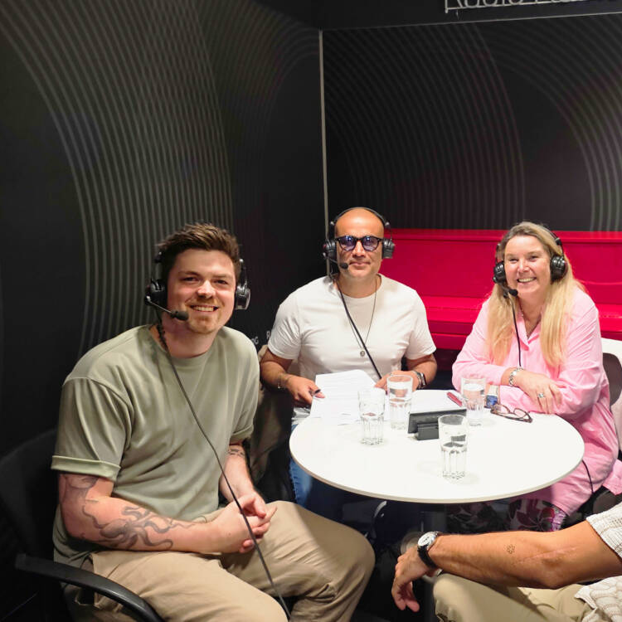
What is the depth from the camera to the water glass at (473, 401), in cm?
151.2
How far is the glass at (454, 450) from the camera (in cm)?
120.5
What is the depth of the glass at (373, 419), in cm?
140.1
